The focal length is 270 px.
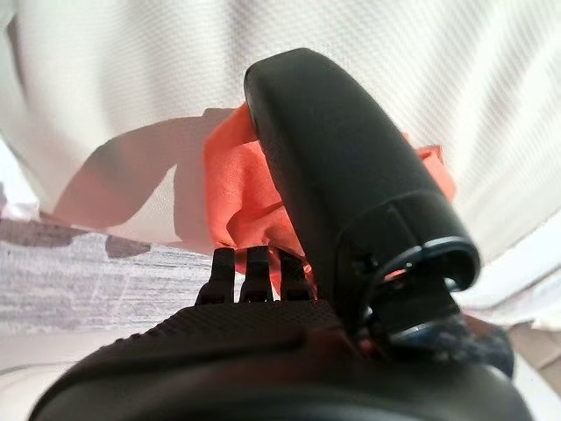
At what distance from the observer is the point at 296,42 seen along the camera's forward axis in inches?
5.51

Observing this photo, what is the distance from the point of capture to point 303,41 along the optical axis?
0.140 m

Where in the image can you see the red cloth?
[232, 193]
